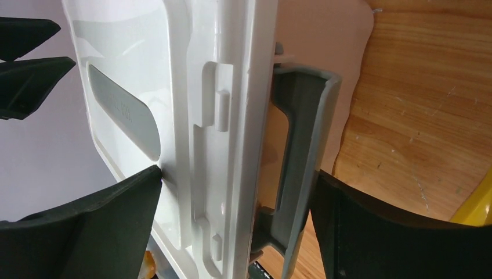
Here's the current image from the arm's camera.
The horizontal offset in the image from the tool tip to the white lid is 22 millimetres left.
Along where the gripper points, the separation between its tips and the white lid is 8 millimetres.
